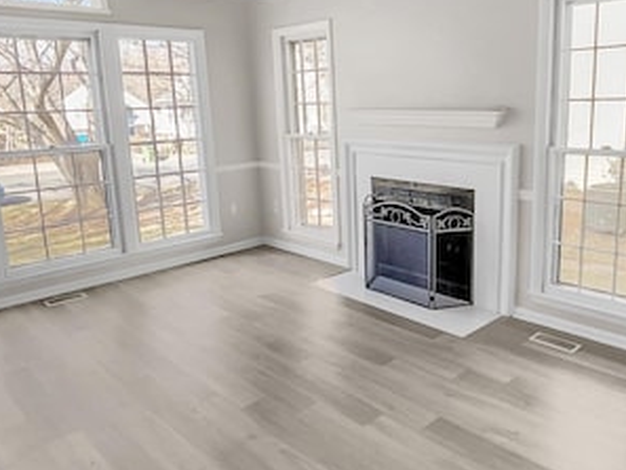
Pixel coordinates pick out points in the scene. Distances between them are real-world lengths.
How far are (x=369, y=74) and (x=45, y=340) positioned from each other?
9.51 ft

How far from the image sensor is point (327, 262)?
4922 millimetres

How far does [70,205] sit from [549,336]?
3.77 meters

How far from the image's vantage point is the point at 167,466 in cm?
232

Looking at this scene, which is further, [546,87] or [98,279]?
[98,279]

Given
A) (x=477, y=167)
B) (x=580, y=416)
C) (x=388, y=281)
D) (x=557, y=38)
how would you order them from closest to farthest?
(x=580, y=416) → (x=557, y=38) → (x=477, y=167) → (x=388, y=281)

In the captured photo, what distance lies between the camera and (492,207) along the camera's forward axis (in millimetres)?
3381

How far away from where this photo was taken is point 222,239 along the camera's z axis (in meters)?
5.41

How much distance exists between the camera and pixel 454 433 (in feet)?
7.71

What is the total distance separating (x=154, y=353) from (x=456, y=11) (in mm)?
2866

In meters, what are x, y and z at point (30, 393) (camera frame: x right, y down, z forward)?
(-1.44, 0.82, 3.02)

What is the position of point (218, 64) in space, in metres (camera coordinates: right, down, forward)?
(-0.84, -1.62, 5.04)

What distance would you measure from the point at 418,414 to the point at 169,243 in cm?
322

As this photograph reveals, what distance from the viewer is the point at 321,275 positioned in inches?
181

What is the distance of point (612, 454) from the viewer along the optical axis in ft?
6.92

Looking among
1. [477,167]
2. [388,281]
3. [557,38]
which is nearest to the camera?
[557,38]

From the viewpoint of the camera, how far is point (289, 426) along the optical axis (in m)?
2.51

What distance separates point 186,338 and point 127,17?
273 cm

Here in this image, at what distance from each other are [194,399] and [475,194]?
2131 millimetres

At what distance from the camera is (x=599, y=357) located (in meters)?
2.85

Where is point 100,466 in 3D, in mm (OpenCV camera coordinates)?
(-851, 950, 2366)

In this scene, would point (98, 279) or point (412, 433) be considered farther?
point (98, 279)

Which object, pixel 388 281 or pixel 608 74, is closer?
pixel 608 74
